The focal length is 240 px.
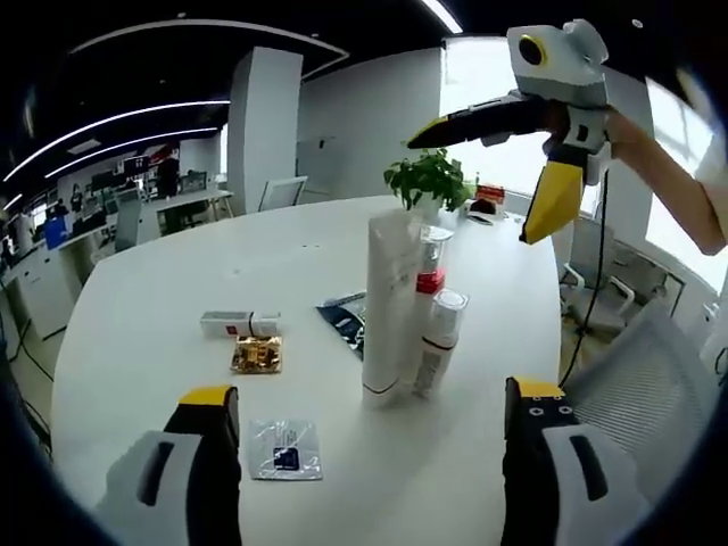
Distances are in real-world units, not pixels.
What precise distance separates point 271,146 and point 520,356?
2953 millimetres

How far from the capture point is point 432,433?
0.614ft

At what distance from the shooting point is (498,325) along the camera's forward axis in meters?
0.35

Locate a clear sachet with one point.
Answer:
(284, 448)

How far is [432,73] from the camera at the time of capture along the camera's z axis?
1869mm

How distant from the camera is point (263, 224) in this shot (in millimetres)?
823

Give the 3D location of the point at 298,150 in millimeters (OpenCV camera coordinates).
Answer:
(-1087, -1867, 3241)

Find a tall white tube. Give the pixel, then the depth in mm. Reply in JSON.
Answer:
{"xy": [386, 307], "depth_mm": 159}

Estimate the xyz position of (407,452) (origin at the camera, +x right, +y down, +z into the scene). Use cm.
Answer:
(3.4, 16.1, 17.0)

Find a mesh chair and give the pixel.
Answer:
(647, 381)

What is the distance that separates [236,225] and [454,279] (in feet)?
2.57

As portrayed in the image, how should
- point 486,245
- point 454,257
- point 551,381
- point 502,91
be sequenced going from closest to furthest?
1. point 551,381
2. point 454,257
3. point 486,245
4. point 502,91

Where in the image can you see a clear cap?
[439, 341]

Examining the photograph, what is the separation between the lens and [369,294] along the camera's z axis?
6.15 inches

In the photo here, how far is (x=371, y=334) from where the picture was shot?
17.2cm

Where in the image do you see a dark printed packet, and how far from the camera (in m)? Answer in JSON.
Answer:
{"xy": [345, 319], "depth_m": 0.346}

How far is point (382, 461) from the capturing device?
0.16 m

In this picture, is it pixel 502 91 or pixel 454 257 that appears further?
pixel 502 91

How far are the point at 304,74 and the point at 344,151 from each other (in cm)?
169.5

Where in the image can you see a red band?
(431, 273)

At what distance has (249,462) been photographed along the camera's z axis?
0.14 meters

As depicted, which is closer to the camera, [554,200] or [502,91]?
[554,200]

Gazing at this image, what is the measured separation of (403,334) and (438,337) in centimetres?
3.0
